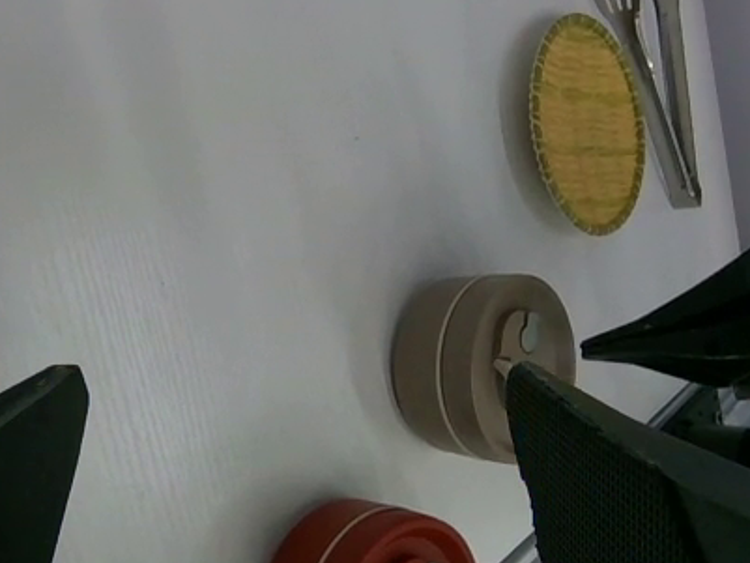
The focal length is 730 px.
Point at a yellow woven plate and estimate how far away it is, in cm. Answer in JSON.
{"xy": [584, 109], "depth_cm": 60.2}
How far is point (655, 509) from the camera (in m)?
0.088
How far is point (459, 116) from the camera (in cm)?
50.6
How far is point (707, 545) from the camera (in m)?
0.077
